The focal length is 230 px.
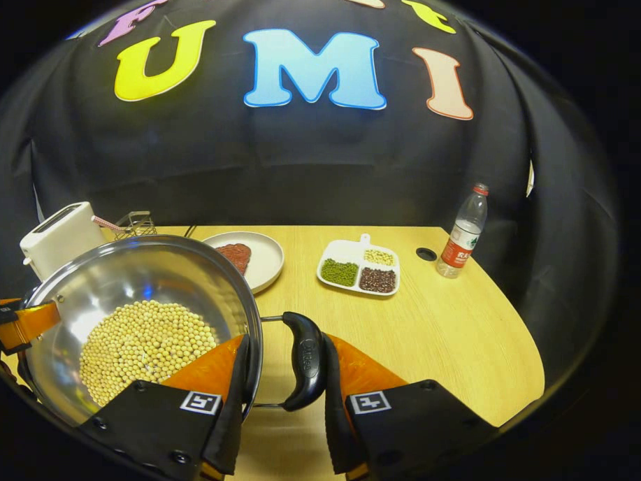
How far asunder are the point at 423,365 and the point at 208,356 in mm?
302

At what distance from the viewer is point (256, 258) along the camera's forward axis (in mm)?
464

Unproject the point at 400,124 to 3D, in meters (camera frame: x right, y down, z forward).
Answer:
(0.227, -0.346, 0.503)

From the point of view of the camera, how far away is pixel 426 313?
1.165 ft

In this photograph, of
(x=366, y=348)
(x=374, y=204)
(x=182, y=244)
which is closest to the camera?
(x=182, y=244)

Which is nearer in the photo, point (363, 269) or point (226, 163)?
point (363, 269)

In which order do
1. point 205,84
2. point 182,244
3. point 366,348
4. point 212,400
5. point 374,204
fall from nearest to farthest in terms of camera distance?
point 212,400 < point 182,244 < point 366,348 < point 205,84 < point 374,204

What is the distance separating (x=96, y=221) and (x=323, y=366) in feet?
1.69

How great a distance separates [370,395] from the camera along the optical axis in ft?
0.21

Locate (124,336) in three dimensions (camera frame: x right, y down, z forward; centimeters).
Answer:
(-20.0, 11.7, 14.6)

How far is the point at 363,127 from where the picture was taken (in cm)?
50.4

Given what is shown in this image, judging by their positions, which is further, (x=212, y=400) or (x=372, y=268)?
(x=372, y=268)

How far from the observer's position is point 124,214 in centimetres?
54.0

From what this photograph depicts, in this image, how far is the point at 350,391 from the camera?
2.88 inches

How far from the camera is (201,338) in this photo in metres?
0.17

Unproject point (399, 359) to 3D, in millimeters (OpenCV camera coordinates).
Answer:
(123, 193, 271)

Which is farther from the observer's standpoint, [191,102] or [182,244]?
[191,102]

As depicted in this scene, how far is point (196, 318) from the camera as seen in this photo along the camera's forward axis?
19.1cm

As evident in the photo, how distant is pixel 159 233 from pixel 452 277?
766 millimetres

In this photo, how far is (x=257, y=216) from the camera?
61.5cm

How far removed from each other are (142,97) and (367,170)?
68.1 cm

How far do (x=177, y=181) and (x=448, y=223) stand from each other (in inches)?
34.47

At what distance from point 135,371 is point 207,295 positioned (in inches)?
4.78
